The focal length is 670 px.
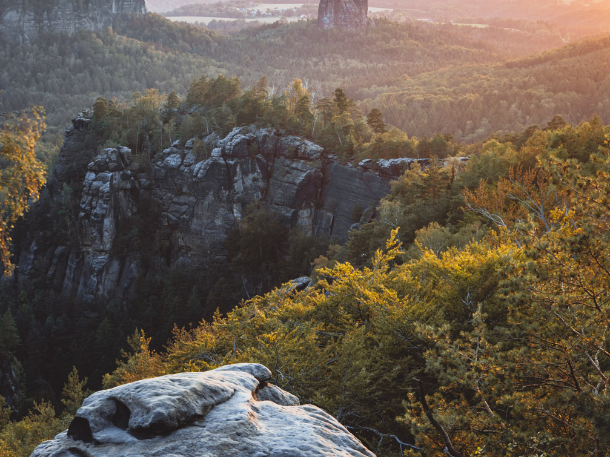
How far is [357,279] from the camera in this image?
1016 inches

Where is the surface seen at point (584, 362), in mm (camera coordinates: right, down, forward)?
(5674, 2688, 13665)

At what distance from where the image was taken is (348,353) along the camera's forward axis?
69.2 ft

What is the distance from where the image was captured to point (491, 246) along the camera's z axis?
2853 cm

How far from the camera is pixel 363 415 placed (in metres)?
20.6

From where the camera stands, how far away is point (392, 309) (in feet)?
72.9

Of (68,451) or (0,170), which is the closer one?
(68,451)

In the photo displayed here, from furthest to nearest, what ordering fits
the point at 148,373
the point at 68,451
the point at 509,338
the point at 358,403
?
the point at 148,373, the point at 358,403, the point at 509,338, the point at 68,451

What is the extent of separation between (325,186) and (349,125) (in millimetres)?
7861

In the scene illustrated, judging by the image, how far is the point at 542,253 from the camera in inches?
525

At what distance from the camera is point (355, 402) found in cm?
2084

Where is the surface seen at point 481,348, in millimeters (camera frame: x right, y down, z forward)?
(3926, 2652, 15026)

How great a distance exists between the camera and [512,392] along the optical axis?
14819 millimetres

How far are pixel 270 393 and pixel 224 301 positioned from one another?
66.7 metres

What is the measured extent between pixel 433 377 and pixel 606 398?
1128 centimetres

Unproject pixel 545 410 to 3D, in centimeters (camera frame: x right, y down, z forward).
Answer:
(476, 357, 1341)

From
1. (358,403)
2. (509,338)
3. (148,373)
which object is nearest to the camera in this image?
(509,338)

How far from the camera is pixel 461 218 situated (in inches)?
1951

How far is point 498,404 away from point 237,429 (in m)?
9.51

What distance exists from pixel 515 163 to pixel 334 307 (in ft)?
92.8

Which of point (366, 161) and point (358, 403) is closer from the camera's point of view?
point (358, 403)

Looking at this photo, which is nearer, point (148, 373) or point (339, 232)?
point (148, 373)

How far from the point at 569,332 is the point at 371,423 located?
8.52 metres
